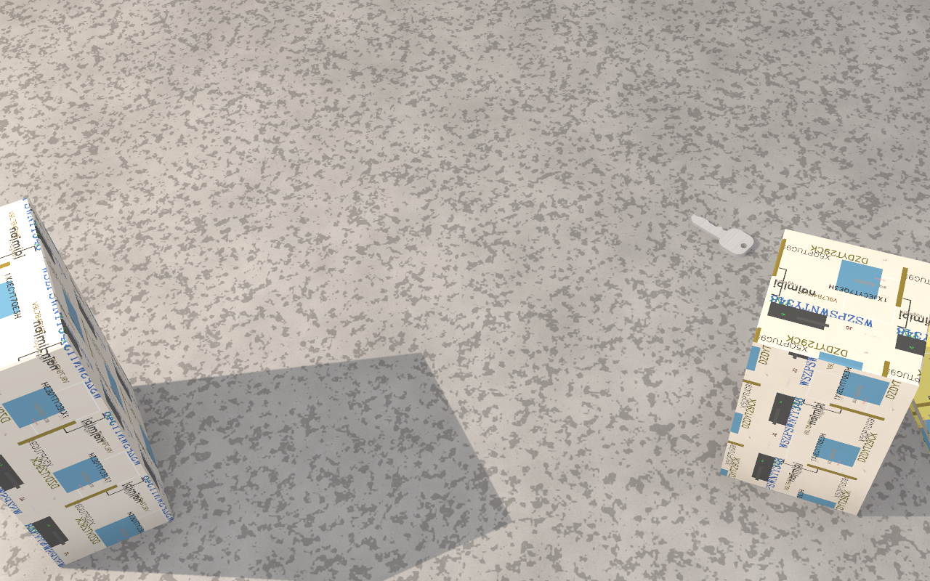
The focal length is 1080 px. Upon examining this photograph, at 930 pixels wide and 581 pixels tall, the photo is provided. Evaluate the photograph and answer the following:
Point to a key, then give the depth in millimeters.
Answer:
[726,238], 676 millimeters

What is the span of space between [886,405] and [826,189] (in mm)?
253

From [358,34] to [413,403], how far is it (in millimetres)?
340

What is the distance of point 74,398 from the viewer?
48.0 centimetres

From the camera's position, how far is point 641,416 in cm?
60.4

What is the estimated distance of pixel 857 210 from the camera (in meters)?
0.689

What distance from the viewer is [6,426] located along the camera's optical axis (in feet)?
1.556

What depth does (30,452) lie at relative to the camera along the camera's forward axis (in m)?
0.493

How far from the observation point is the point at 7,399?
0.463 m

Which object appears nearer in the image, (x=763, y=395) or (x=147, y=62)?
(x=763, y=395)

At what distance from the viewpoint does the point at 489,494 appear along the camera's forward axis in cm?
57.9

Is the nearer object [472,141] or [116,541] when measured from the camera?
[116,541]

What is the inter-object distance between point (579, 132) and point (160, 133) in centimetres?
29.8

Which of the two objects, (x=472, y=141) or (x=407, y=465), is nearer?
(x=407, y=465)

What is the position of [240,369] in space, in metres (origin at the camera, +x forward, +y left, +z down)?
(0.641, 0.133, 0.047)

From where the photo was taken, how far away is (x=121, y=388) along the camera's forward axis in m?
0.581

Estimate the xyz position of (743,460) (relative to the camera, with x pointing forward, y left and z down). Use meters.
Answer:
(0.559, -0.144, 0.088)

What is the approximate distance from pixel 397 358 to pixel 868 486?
26.7 centimetres
